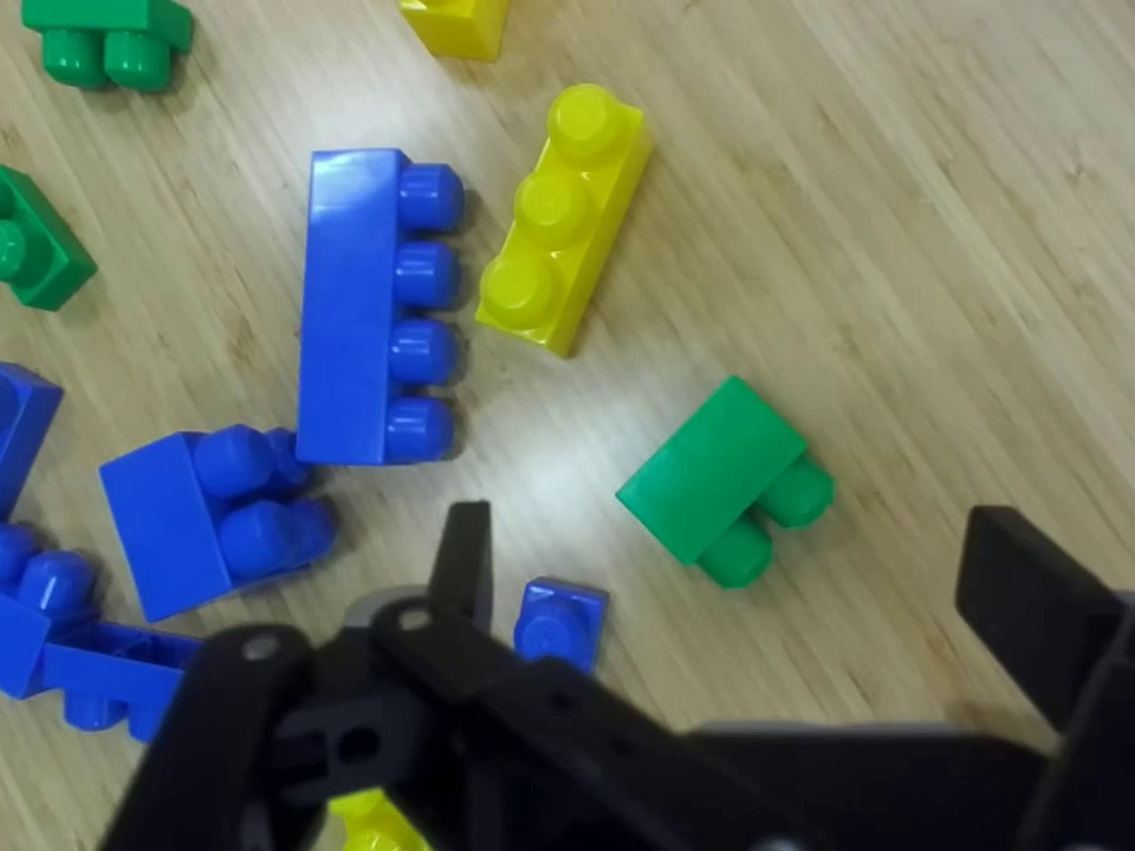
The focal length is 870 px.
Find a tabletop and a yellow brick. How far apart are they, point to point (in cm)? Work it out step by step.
Tabletop: at (997, 236), depth ≈ 33.0 cm
Yellow brick: at (565, 219), depth ≈ 30.8 cm
Difference across the image ≈ 16.4 cm
Depth difference = 33.0 - 30.8 = 2.2 cm
Straight-line distance = sqrt(difference across the image^2 + depth difference^2) = sqrt(16.4^2 + 2.2^2) = 16.5 cm
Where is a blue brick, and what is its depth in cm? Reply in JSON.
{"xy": [559, 625], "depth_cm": 32.3}
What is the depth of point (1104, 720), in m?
0.09
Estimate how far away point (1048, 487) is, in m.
0.33
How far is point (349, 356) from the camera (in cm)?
35.1
